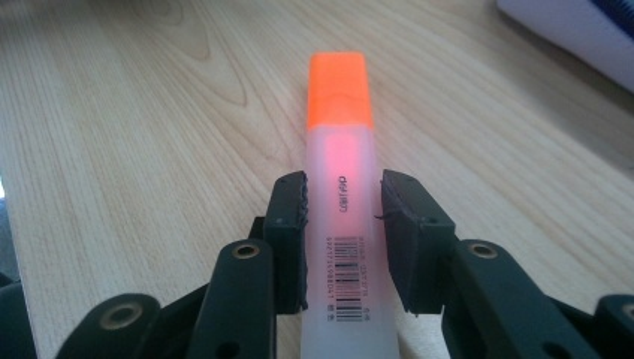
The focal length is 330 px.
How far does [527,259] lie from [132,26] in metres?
0.219

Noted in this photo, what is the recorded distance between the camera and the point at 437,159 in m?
0.129

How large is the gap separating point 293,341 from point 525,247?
8.3 cm

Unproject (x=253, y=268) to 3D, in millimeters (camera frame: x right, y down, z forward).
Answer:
(-12, 18, 64)

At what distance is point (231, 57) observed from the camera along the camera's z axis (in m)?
0.164

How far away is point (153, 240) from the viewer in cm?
11.5

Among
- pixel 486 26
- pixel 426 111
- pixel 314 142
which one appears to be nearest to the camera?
pixel 314 142

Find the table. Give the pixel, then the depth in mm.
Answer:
(136, 150), 136 mm

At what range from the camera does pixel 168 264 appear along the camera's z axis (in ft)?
0.362

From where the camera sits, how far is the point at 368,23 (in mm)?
175

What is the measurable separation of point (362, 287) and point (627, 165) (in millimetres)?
123

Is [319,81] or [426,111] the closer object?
[319,81]

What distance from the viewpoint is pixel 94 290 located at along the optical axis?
0.349ft

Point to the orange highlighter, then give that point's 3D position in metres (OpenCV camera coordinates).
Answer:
[341,186], at (0.007, 0.002, 0.092)

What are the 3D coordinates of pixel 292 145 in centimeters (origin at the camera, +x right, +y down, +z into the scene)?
(-1.0, -1.4, 13.4)

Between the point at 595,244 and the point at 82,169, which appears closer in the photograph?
the point at 595,244

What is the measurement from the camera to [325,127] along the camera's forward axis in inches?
4.03

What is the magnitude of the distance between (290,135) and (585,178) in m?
0.115

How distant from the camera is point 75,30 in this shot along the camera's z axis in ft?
0.590
